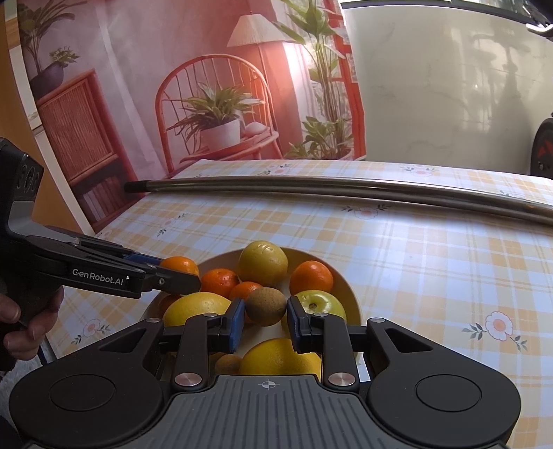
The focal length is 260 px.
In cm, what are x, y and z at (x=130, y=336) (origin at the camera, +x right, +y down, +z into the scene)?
(-4.9, 3.7, 7.3)

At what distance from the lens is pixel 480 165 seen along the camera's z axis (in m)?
1.056

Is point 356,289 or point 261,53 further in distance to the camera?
point 261,53

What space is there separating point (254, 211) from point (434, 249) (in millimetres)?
252

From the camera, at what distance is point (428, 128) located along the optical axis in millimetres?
1110

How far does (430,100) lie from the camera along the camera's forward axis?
3.372 ft

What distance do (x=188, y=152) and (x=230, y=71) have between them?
30.8cm

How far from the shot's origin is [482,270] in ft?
0.651

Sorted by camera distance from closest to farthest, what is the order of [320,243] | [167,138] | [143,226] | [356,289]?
[356,289] < [320,243] < [143,226] < [167,138]

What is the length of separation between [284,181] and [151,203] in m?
0.308

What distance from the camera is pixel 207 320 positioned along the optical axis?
8.9 centimetres

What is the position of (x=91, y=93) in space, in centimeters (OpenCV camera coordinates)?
(-51.5, -38.7, 53.4)

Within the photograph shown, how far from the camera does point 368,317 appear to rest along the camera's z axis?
198mm

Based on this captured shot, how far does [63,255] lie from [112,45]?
76.3 centimetres

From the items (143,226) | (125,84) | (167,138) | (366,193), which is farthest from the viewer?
(167,138)

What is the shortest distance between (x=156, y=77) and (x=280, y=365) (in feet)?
2.662

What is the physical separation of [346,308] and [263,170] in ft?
1.266

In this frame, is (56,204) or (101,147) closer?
(101,147)

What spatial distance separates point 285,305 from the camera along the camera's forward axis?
0.131 metres

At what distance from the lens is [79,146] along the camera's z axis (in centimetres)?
57.1

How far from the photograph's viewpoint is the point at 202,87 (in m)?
0.725

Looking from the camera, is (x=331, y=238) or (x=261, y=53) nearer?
(x=331, y=238)

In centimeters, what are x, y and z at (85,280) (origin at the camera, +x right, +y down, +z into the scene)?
(-11.1, 3.1, 12.0)
